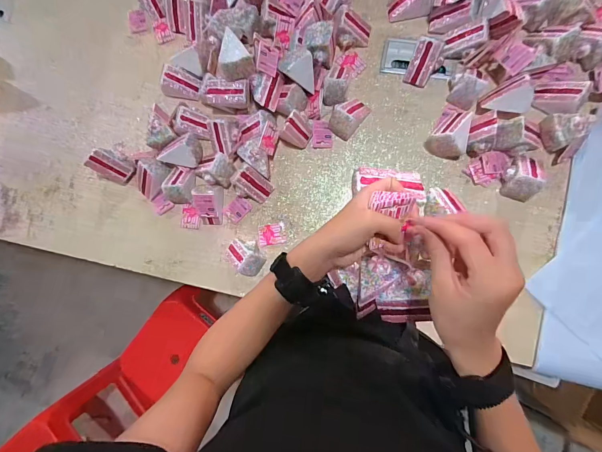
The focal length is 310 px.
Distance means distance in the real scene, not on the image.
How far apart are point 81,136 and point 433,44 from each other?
0.820 m

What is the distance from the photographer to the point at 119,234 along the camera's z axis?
0.734m

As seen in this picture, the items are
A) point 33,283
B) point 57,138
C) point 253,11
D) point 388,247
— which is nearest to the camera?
point 388,247

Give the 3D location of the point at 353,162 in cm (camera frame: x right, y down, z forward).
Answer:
(11.5, -13.9, 67.6)

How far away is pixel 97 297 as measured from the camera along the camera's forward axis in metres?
1.590

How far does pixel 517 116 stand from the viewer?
0.602 meters

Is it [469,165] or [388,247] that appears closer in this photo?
[388,247]

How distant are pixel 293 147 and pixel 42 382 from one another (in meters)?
1.794

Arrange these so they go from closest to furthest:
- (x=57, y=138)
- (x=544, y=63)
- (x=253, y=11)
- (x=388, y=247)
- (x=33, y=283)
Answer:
1. (x=388, y=247)
2. (x=544, y=63)
3. (x=253, y=11)
4. (x=57, y=138)
5. (x=33, y=283)

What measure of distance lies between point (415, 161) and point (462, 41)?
0.834 feet

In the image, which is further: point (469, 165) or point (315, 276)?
point (469, 165)

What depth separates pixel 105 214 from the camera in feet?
2.443

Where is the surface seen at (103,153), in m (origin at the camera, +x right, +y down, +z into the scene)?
(-0.422, -0.156, 0.660)

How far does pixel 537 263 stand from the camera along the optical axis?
0.626 metres

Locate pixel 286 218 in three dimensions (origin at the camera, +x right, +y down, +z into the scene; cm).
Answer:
(-3.3, -1.7, 67.9)

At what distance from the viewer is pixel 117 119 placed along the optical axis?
751 mm

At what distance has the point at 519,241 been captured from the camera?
2.095 ft

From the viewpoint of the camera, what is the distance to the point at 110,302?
161.3cm

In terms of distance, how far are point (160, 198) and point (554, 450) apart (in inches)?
65.20

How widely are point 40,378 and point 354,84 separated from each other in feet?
6.460

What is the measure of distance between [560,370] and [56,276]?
1.961 m

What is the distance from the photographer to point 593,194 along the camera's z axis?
23.90 inches

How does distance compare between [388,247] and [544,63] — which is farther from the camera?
[544,63]
